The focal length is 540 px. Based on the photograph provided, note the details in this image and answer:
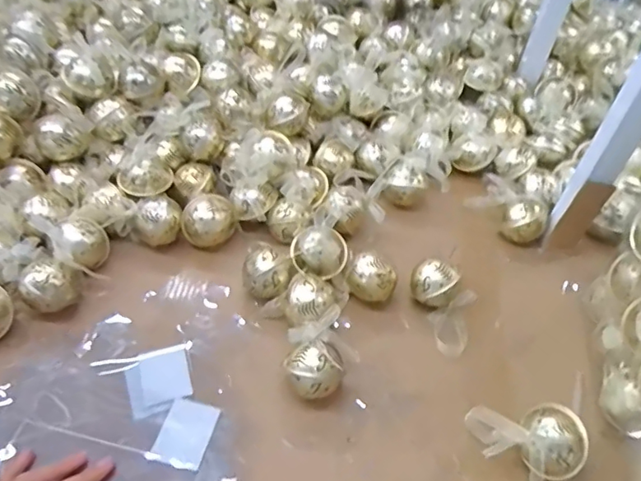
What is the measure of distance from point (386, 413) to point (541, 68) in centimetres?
62.6

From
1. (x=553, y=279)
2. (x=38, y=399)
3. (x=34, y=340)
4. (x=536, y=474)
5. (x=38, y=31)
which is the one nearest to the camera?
(x=536, y=474)

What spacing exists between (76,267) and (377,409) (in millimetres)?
343

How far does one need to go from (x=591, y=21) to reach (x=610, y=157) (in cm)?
51.6

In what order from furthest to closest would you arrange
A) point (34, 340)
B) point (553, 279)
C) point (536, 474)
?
1. point (553, 279)
2. point (34, 340)
3. point (536, 474)

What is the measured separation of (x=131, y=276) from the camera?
0.618m

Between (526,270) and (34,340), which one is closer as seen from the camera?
(34,340)

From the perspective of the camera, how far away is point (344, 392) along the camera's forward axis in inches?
20.59

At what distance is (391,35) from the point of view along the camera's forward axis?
0.823m

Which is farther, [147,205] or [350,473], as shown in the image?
[147,205]

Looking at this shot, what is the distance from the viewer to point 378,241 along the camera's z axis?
0.664m

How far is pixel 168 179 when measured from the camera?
2.131 feet

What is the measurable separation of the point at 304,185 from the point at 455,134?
25.2 cm

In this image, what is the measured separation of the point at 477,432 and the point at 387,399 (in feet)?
0.291

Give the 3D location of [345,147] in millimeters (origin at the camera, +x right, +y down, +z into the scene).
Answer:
(33, -124, 714)

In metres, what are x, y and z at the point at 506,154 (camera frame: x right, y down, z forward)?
(0.247, -0.114, 0.713)

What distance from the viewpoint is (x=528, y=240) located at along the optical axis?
0.655 meters

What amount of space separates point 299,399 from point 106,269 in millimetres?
274

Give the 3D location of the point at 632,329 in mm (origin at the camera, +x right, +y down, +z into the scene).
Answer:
(294, 84, 504)

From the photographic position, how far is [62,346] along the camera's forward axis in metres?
0.549

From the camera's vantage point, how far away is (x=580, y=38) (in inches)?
34.26

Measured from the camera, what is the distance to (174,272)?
0.624 meters

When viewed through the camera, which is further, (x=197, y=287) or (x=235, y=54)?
(x=235, y=54)
